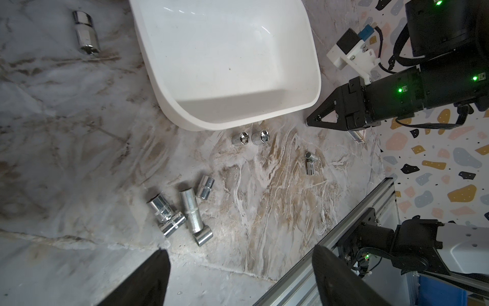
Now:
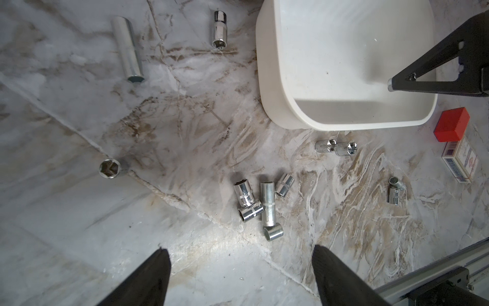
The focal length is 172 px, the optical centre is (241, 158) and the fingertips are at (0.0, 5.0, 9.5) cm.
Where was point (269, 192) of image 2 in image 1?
[189, 199]
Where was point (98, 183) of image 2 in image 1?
out of view
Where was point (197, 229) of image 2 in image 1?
[111, 263]
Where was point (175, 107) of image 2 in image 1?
[42, 133]
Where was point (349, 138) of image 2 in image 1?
[264, 127]
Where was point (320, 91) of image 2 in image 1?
[226, 87]
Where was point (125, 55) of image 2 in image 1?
out of view
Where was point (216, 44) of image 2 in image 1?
[86, 50]
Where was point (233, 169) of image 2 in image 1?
[144, 186]
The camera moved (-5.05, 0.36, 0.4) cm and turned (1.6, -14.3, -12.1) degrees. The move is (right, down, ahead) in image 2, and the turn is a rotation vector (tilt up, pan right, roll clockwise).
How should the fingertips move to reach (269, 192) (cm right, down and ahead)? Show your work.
In image 1: (189, 199)
Lens distortion: small
Without the rotation = (189, 199) rotated by (-1.6, 14.3, 12.1) degrees = (225, 195)
Shift in x = 225 - 269 = -44 px
Pixels from centre = 225 - 241 = -16 px
Depth = (focal length × move right - pixels from centre × move ahead) / shift = (172 × (-5.05) - (-16) × 0.4) / (-44) = (-868.6 - (-6.4)) / (-44) = -862.2 / (-44) = 19.6 cm
Right of the camera ≈ 3.2 cm
Down from the camera ≈ 3.5 cm
Offset = (right, down, depth) - fingertips = (3.2, 3.5, 19.6) - (0.0, 5.0, 9.5) = (3.2, -1.5, 10.1) cm
Is that point where the fingertips would close? no
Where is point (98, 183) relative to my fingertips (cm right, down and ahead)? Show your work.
In image 1: out of view, so can't triangulate
Estimated depth ≈ 15.5 cm
Right of the camera ≈ -13.0 cm
Down from the camera ≈ 2.1 cm
Offset = (right, down, depth) - fingertips = (-13.0, 2.1, 15.5) - (0.0, 5.0, 9.5) = (-13.0, -2.9, 6.0) cm
Is that point where the fingertips would close? no
